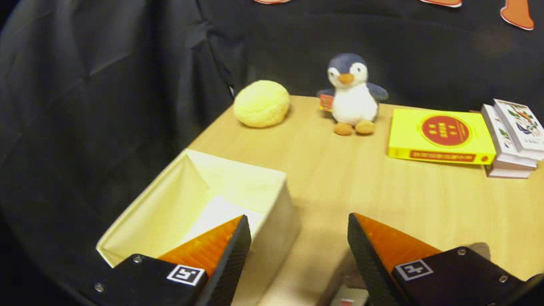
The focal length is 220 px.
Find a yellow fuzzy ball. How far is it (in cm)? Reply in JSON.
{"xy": [261, 104], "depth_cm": 57.3}
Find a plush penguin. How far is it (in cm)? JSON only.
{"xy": [352, 94], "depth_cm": 52.5}
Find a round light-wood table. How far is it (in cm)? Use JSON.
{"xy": [427, 201], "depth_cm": 34.8}
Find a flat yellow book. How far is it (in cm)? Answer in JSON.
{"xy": [439, 136], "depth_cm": 42.0}
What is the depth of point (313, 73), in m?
0.817
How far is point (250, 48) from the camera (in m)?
0.872
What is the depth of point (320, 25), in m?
0.662
